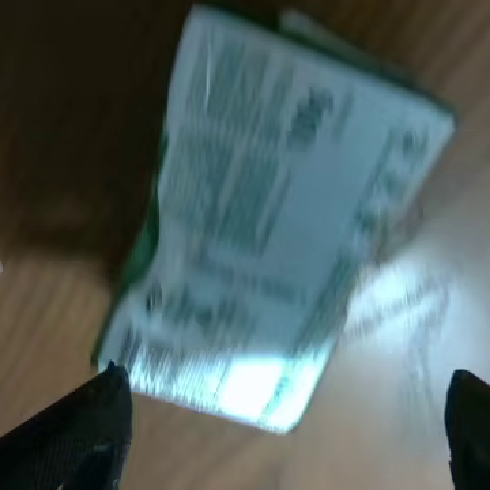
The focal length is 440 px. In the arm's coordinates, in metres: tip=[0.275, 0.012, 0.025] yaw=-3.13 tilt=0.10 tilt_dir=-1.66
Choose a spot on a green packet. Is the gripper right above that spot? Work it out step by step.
Green packet: at (306, 136)
Where the gripper would land: (287, 380)
Offset right in the picture ≈ 0.004 m
Offset up in the picture ≈ 0.055 m
Picture right, in the arm's axes = (cos(yaw), sin(yaw)) = (cos(-3.13), sin(-3.13)) = (-1.000, -0.012)
Picture up, in the arm's axes = (-sin(yaw), cos(yaw)) = (0.012, -1.000)
Move = offset right * picture right + offset up * picture up = 0.004 * (-1.000, -0.012) + 0.055 * (0.012, -1.000) = (-0.003, -0.055) m
Goal = tip + move = (0.275, 0.012) + (-0.003, -0.055) = (0.272, -0.043) m
Length of the move = sqrt((-0.003)^2 + (-0.055)^2) = 0.055 m
Lined up (within 0.02 m)? 0.055 >= 0.02, so no
